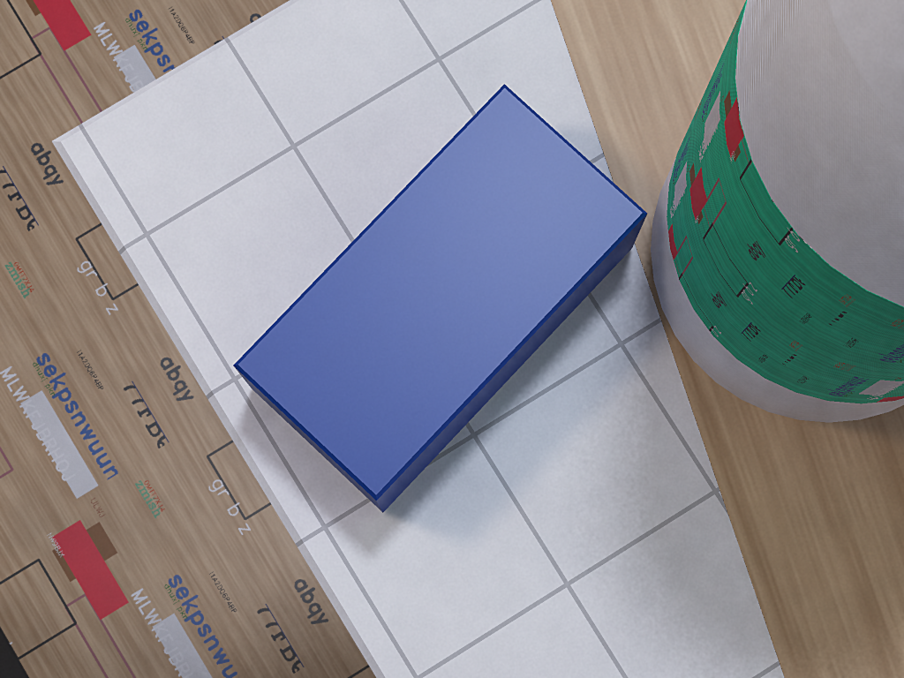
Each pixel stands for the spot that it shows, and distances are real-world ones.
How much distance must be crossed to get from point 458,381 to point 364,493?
4.7cm

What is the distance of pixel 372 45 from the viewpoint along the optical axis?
0.513 m

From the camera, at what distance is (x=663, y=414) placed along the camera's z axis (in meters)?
0.498

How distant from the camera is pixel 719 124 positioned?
374 mm

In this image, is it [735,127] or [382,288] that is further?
[382,288]

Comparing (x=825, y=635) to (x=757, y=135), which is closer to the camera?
(x=757, y=135)

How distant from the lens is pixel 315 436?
45.4cm

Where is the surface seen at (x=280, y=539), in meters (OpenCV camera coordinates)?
(-0.109, 0.127, 1.257)

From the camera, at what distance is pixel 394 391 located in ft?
1.496

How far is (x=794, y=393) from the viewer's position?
0.461 meters

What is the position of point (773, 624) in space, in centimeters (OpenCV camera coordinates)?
(7.9, 7.0, 49.0)

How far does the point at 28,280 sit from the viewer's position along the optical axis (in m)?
1.282

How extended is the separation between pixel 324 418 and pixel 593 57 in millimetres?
126

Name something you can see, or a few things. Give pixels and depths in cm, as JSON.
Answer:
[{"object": "block", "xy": [442, 297], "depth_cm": 45.9}]

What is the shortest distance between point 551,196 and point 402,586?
105 mm

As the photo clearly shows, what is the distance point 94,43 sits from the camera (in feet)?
4.286

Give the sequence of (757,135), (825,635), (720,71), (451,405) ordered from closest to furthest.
(757,135)
(720,71)
(451,405)
(825,635)

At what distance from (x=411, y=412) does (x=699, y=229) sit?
0.269ft
